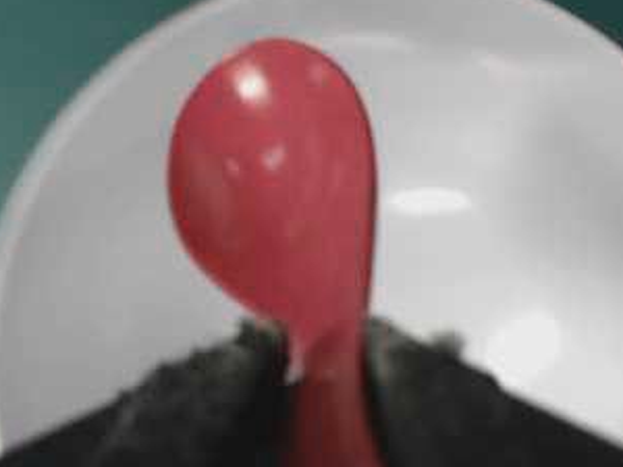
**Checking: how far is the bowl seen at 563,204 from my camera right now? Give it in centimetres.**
Roughly 28.3 centimetres

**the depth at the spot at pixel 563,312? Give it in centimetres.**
Roughly 28.8 centimetres

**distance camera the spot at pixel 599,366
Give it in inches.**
Roughly 11.0 inches

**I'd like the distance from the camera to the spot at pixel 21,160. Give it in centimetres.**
Roughly 34.4 centimetres

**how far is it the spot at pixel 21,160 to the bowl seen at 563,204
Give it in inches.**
Roughly 5.5 inches

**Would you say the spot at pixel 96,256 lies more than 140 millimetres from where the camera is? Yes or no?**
Yes

